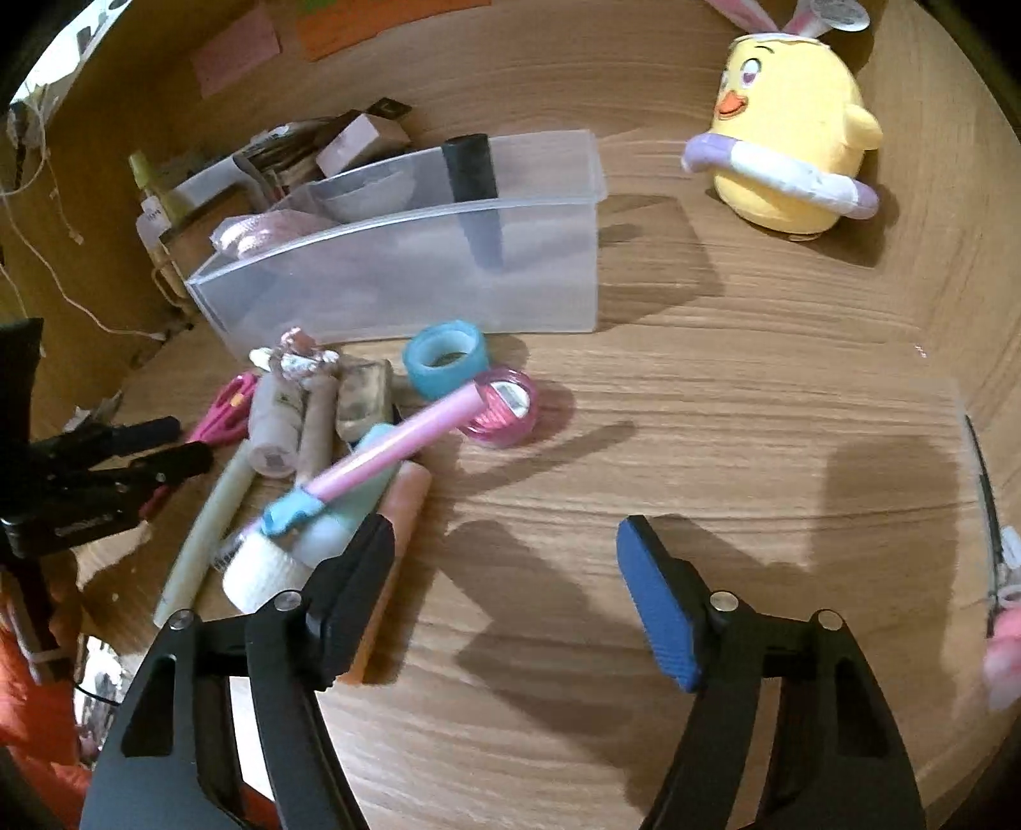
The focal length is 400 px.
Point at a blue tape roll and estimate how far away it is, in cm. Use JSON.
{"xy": [434, 382], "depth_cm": 17.1}
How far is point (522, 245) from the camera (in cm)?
15.5
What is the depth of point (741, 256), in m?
0.22
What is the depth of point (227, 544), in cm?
14.3
